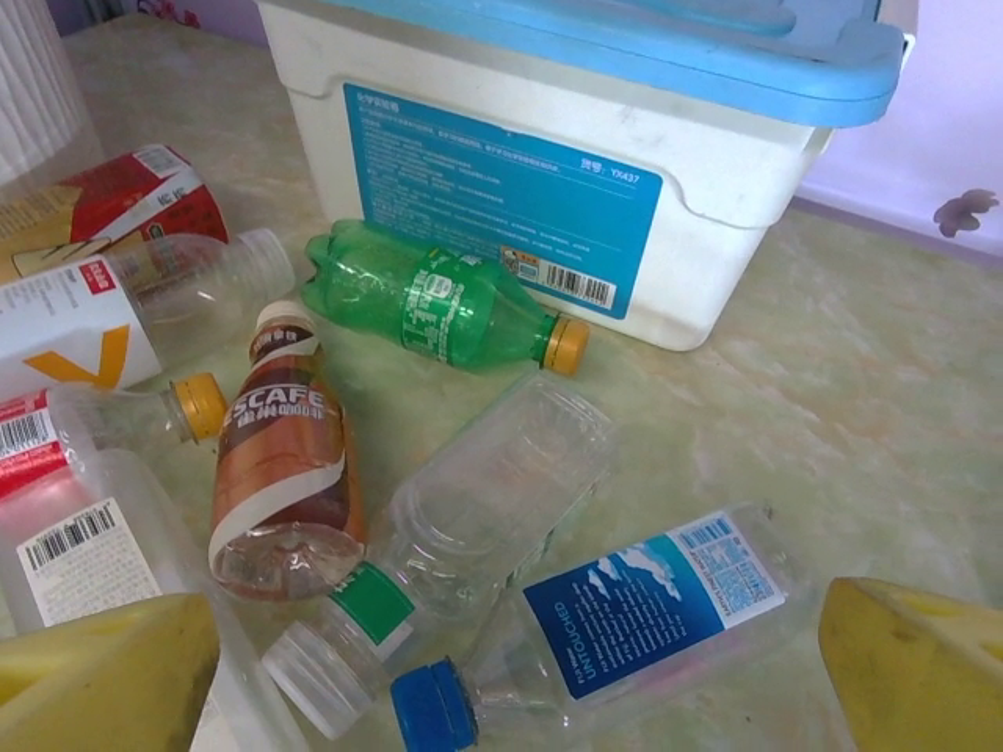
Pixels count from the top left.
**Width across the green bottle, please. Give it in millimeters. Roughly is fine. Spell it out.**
fifty-five millimetres

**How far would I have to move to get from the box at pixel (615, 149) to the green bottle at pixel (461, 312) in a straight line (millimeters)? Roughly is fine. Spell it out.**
one hundred eight millimetres

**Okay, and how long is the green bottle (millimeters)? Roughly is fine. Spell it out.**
one hundred fifty-four millimetres

